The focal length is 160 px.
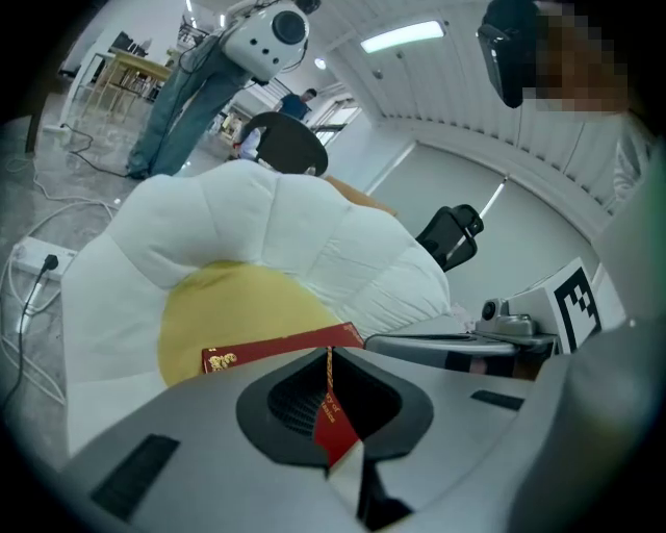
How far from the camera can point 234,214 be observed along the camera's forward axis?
0.965 ft

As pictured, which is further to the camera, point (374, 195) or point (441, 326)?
point (374, 195)

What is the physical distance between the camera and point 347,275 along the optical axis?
1.436 feet

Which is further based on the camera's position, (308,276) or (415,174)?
(415,174)

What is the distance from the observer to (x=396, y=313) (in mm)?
385

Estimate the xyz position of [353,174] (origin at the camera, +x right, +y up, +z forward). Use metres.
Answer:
(0.444, 1.913, 2.995)

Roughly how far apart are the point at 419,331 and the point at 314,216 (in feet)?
1.398

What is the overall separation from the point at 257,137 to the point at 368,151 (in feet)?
10.032

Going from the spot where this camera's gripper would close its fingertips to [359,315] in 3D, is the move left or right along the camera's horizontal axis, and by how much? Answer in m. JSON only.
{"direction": "right", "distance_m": 0.066}

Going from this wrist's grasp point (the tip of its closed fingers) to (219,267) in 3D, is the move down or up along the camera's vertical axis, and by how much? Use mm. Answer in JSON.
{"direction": "up", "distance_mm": 52}

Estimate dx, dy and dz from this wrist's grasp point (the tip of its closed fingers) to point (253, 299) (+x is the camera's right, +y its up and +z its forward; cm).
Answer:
(-15.3, -0.8, 16.1)

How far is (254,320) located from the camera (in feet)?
0.781

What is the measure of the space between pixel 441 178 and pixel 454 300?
1.885m

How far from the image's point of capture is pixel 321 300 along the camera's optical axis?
0.425m

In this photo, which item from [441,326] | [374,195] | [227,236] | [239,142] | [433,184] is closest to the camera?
[227,236]

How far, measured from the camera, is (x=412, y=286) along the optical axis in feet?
1.334

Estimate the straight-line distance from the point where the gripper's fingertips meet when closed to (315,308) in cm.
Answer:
27.3

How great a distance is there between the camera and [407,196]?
2.341 meters

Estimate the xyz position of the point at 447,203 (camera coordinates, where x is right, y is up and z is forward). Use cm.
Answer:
(171.0, 92.5, 192.7)

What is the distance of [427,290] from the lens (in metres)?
0.400

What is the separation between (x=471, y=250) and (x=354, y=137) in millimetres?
3857

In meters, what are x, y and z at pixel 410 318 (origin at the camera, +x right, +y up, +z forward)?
(0.207, -0.137, 0.380)

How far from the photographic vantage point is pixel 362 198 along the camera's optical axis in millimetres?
2594

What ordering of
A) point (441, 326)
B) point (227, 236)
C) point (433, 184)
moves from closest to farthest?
point (227, 236) < point (441, 326) < point (433, 184)

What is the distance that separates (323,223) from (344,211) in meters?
0.092

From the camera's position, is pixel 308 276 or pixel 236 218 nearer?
pixel 236 218

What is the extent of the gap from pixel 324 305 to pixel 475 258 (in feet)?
7.233
